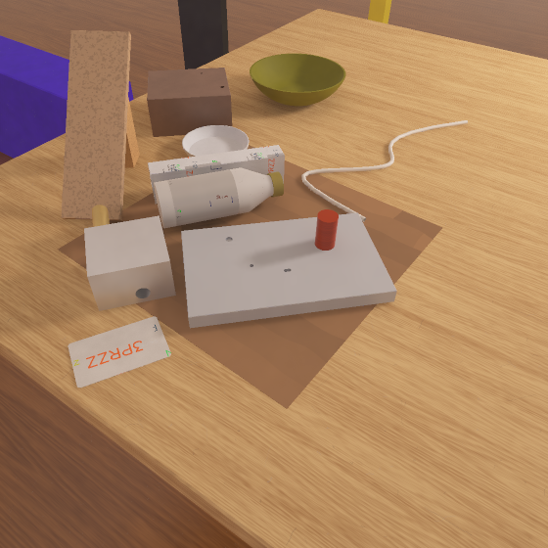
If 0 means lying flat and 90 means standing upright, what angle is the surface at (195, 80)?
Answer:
Approx. 0°.
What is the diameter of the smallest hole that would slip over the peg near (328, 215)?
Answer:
Approx. 23 millimetres.
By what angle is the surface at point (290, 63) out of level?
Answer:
Approx. 57°.
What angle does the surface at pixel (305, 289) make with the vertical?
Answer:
Approx. 90°.
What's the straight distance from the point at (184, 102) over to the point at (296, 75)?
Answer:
Approx. 264 millimetres.
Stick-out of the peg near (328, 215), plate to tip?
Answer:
Approx. 40 millimetres.
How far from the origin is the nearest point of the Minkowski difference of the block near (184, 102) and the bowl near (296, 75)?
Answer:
Approx. 42 millimetres.
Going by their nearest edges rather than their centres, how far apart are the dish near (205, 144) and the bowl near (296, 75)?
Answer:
Approx. 101 millimetres.
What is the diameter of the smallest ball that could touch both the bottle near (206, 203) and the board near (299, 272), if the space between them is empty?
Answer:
Approx. 14 millimetres.
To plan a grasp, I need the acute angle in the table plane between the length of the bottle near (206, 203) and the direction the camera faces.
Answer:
Approx. 70°.
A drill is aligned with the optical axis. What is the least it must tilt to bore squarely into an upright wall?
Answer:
Approx. 44°.
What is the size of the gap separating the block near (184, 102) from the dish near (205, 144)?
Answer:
Approx. 10 millimetres.
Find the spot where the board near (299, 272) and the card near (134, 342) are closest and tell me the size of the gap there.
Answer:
Approx. 26 millimetres.
